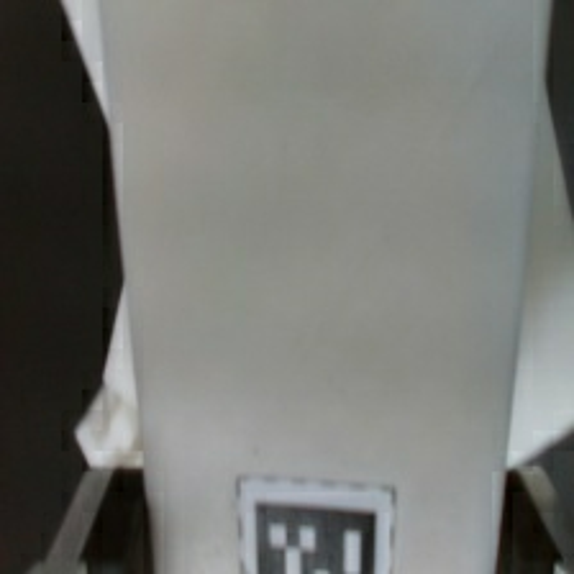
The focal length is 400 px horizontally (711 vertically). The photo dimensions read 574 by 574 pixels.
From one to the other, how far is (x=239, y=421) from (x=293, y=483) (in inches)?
0.45

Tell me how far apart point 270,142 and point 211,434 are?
1.20 inches

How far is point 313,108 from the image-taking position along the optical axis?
0.060 metres

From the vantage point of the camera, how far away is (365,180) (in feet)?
0.202

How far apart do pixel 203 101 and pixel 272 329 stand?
2.3cm

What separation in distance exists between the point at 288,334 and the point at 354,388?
0.040ft

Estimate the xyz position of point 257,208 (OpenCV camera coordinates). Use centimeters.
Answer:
(-0.5, -0.6, 6.3)

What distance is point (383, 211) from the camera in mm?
62

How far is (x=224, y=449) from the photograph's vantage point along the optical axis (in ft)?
0.233

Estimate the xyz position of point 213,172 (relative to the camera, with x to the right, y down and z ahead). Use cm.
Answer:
(-1.2, -1.0, 6.2)

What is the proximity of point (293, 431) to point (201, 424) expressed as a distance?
16 millimetres

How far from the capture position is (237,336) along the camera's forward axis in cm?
6.7

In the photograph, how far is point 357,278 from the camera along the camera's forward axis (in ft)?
0.211

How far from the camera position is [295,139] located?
0.200 ft

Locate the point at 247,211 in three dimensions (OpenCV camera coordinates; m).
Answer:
(-0.007, -0.006, 0.063)

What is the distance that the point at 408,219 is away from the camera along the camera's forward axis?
0.204 feet

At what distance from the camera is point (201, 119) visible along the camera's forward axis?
6.1 cm
